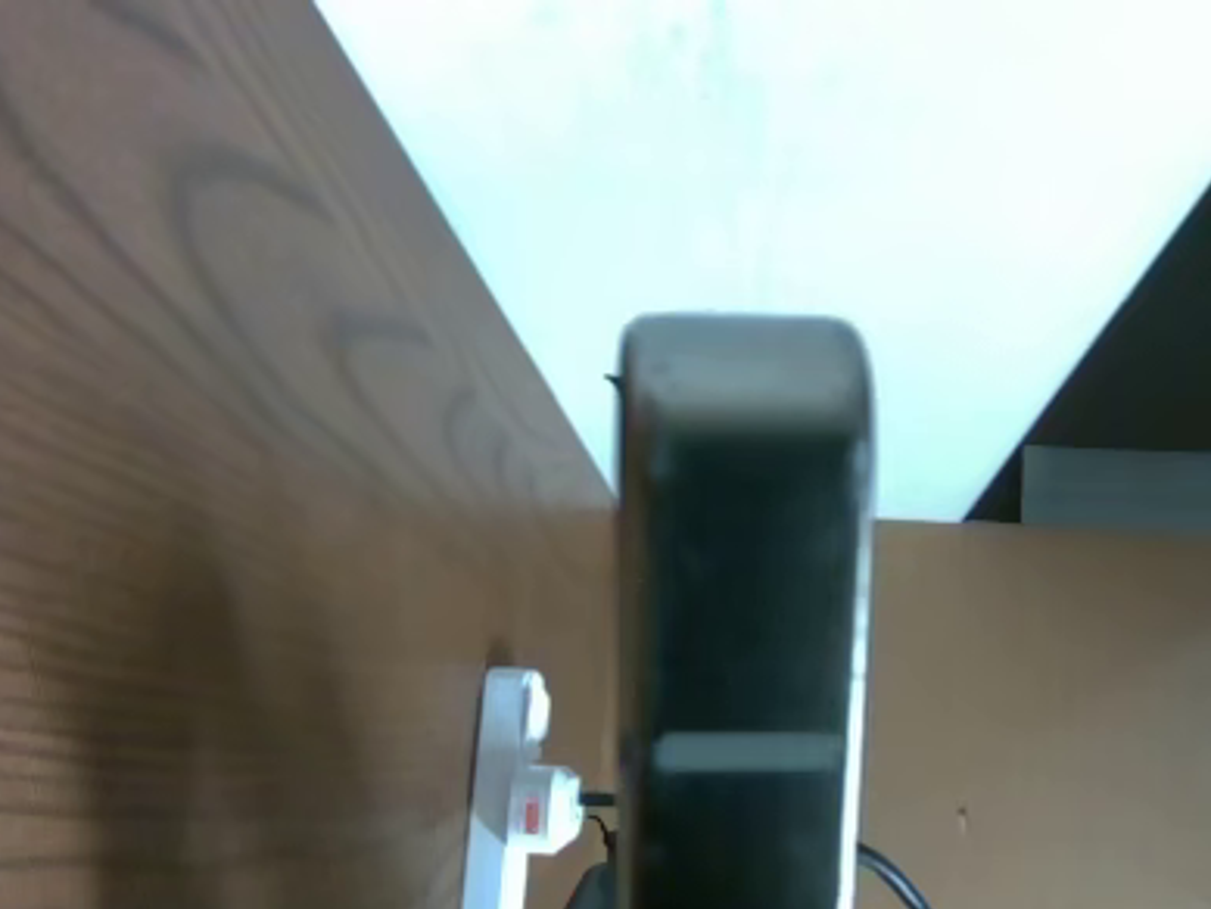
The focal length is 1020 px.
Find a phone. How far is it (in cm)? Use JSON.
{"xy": [742, 624], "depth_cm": 5.9}
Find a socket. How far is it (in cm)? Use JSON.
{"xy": [508, 826], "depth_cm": 58.1}
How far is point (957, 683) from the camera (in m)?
1.011
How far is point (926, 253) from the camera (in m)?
0.518
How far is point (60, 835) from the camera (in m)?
0.252
